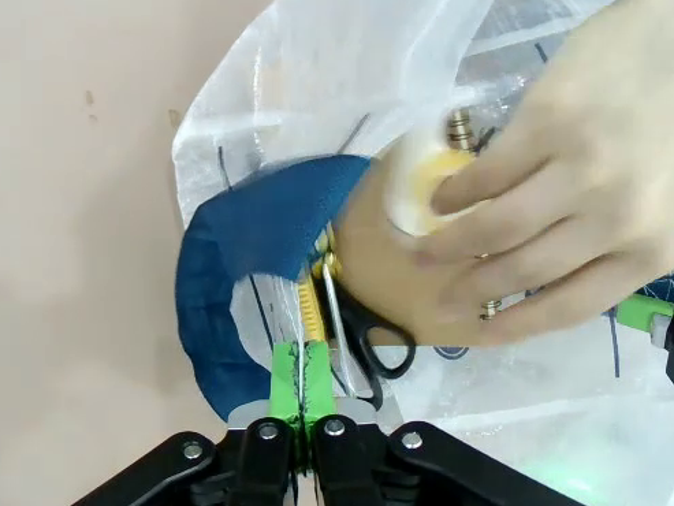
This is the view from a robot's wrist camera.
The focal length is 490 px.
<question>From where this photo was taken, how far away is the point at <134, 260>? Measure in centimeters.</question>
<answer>around 30.3 cm</answer>
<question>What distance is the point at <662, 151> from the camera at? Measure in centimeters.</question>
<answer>around 13.3 cm</answer>
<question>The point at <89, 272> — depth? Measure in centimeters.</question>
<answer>around 28.7 cm</answer>
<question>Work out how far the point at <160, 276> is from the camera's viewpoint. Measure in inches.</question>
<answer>around 12.3 in</answer>
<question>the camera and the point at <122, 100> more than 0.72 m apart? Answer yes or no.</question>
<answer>no</answer>
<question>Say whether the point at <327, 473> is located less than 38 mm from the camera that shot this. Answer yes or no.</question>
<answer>no</answer>
